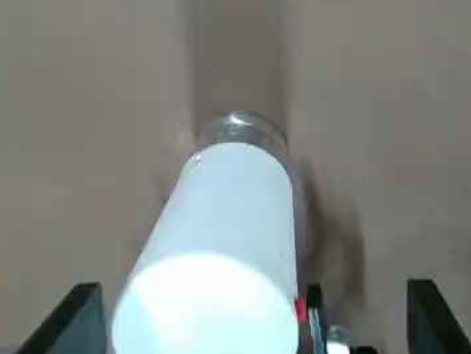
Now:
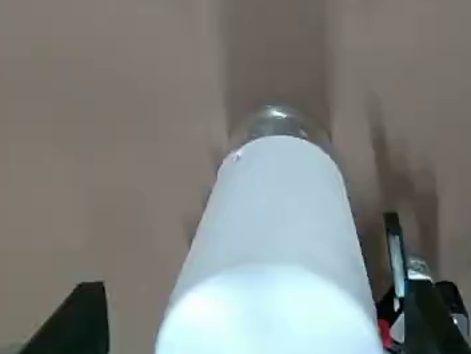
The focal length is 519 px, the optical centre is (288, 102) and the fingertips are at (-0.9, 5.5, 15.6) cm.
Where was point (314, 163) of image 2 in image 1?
[264, 169]
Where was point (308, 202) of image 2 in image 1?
[252, 204]
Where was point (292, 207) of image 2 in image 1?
[237, 208]
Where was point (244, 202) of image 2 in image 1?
[197, 202]
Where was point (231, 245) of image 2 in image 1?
[182, 236]
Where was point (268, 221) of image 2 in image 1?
[215, 219]
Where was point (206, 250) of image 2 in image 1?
[164, 236]
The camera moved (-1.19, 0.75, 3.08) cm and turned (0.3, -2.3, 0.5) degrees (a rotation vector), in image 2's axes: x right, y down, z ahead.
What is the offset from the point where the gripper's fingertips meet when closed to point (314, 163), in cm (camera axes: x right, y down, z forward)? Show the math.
In image 1: (264, 169)
Lens distortion: small
Without the rotation = (264, 169) rotated by (-0.3, 2.3, -0.5) degrees = (285, 172)
Parallax in x = 285 - 314 = -29 px
Pixels from centre = 285 - 288 = -3 px
Depth = (focal length * move right - pixels from centre * move ahead) / parallax = (519 * (-1.19) - (-3) * 3.08) / (-29) = (-617.61 - (-9.24)) / (-29) = -608.37 / (-29) = 21.0 cm
Right of the camera = (x - centre x) * depth / focal length = (314 - 288) * 21.0 / 519 = 1.1 cm
Down from the camera = (y - centre y) * depth / focal length = (163 - 102) * 21.0 / 519 = 2.5 cm
From the fingertips = (right, down, depth) - fingertips = (1.1, 2.5, 21.0) - (-0.9, 5.5, 15.6) = (2.0, -3.0, 5.4) cm
If I closed now, would that point be between the fingertips? no
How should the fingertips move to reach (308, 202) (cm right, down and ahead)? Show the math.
In image 1: (252, 204)
Lens distortion: small
Without the rotation = (252, 204) rotated by (-0.3, 2.3, -0.5) degrees = (274, 207)
Parallax in x = 274 - 308 = -34 px
Pixels from centre = 274 - 288 = -14 px
Depth = (focal length * move right - pixels from centre * move ahead) / parallax = (519 * (-1.19) - (-14) * 3.08) / (-34) = (-617.61 - (-43.12)) / (-34) = -574.49 / (-34) = 16.9 cm
Right of the camera = (x - centre x) * depth / focal length = (308 - 288) * 16.9 / 519 = 0.7 cm
Down from the camera = (y - centre y) * depth / focal length = (202 - 102) * 16.9 / 519 = 3.3 cm
From the fingertips = (right, down, depth) - fingertips = (0.7, 3.3, 16.9) - (-0.9, 5.5, 15.6) = (1.6, -2.2, 1.3) cm
If I closed now, would that point be between the fingertips? no
